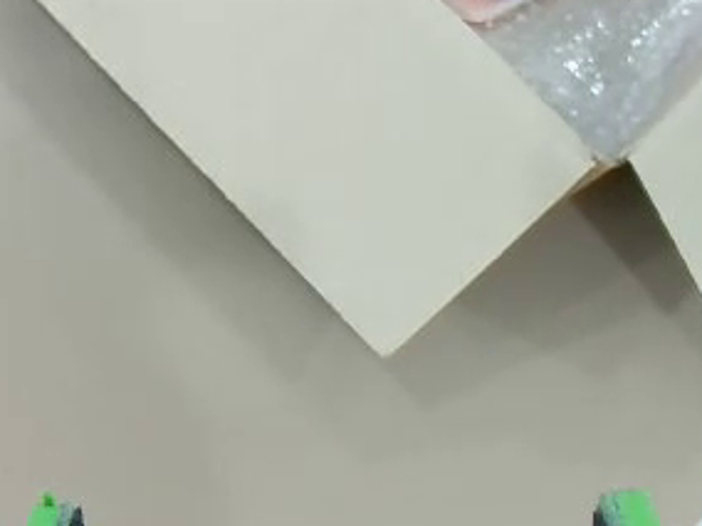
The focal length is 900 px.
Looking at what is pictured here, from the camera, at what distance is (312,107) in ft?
1.279

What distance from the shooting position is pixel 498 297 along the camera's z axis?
457mm

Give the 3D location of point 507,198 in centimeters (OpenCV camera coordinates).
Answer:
(6.7, -2.7, 37.7)

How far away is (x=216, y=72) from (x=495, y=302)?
0.597 ft

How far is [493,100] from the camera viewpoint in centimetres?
37.1

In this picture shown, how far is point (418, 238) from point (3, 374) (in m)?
0.219

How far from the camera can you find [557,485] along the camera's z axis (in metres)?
0.447

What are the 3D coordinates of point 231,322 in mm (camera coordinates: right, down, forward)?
(-60, 30, 443)

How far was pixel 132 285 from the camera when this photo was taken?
1.445ft

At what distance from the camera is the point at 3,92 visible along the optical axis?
448mm

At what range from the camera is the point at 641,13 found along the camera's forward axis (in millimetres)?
477

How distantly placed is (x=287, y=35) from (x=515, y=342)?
193 mm

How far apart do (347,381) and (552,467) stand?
11.6 centimetres

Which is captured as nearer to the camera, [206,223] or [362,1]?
[362,1]

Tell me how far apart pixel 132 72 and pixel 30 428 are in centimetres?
18.4

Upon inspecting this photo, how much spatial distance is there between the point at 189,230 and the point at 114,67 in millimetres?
91

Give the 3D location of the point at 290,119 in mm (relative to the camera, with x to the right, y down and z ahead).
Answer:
(-27, -64, 393)

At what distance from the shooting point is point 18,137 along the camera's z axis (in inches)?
17.53

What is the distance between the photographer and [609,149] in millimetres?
438
